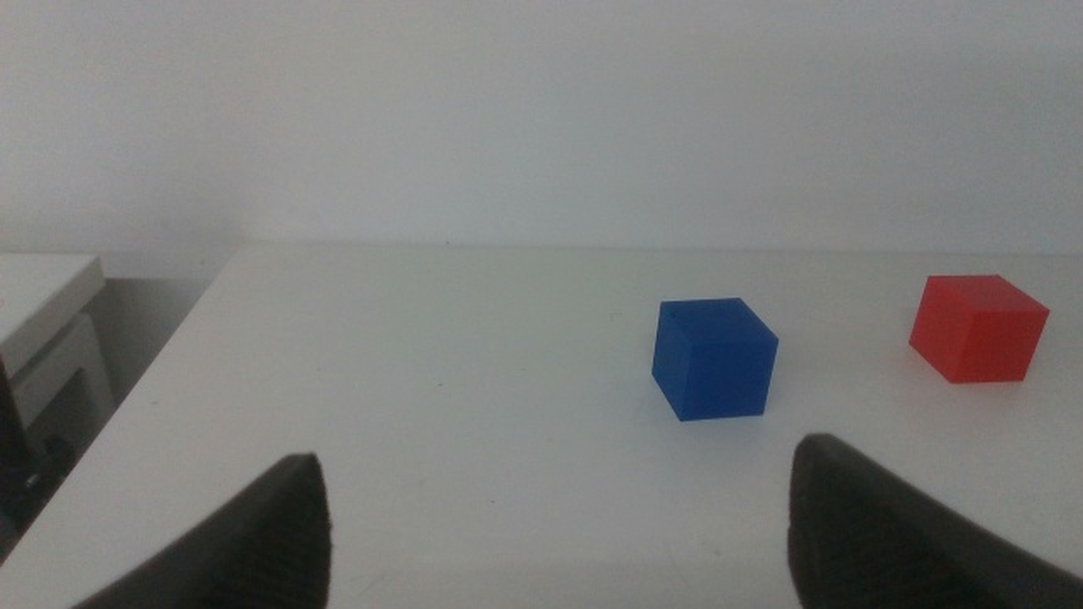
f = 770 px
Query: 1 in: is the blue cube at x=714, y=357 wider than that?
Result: yes
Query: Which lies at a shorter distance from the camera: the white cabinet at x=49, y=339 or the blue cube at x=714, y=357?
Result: the blue cube
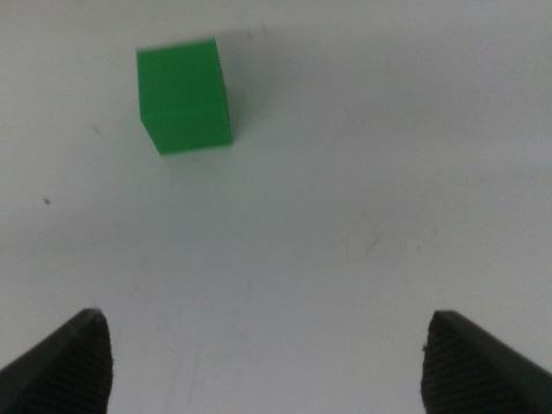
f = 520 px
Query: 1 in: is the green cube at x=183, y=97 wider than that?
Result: yes
